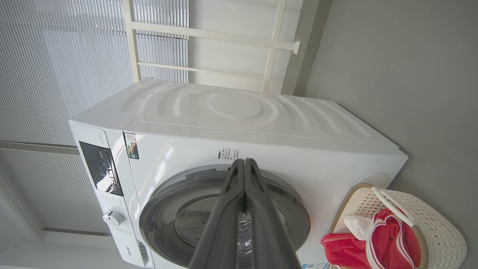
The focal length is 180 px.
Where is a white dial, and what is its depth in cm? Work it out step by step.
Location: (113, 218)
Edge pixels: (106, 212), (119, 224)
Apparent size = sqrt((119 - 106)^2 + (224 - 212)^2) = 18 px
True size ≈ 5.3 cm
Distance from the camera = focal length * true size / apparent size = 180 * 5.3 / 18 = 53.0 cm
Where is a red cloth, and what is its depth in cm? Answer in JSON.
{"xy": [390, 242], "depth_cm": 40.7}
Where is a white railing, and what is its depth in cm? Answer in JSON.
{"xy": [273, 43], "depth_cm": 117.2}
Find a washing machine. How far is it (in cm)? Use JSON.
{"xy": [163, 136], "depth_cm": 40.5}
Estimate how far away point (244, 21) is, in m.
1.155
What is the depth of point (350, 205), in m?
0.520
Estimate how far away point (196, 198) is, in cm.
47.6
